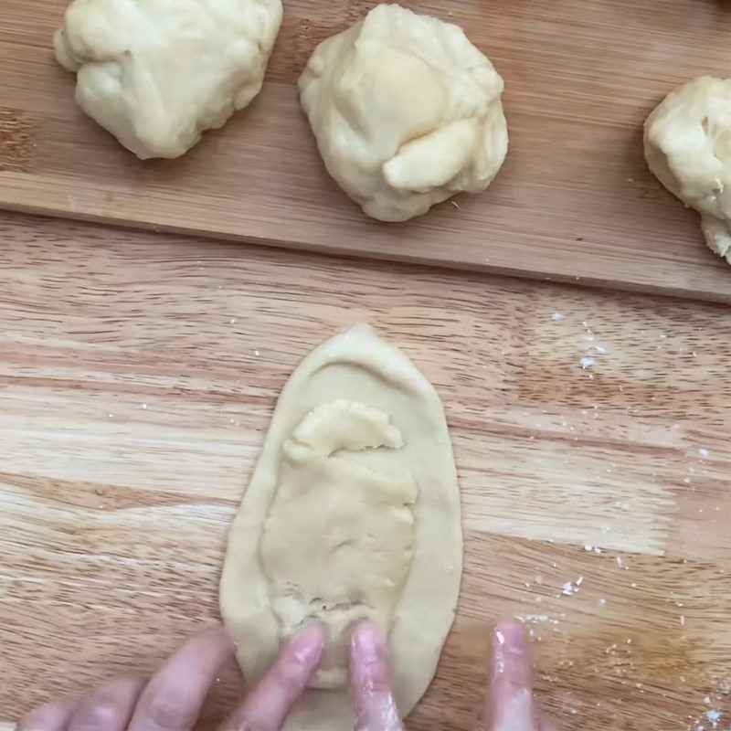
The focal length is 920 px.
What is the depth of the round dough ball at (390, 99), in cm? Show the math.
Edges: (397, 5), (397, 221)
Real span: about 7.0 cm
Span in the image = 221 - 5 = 216 px
Depth = focal length * real span / span in the image = 920 * 7.0 / 216 = 29.8 cm
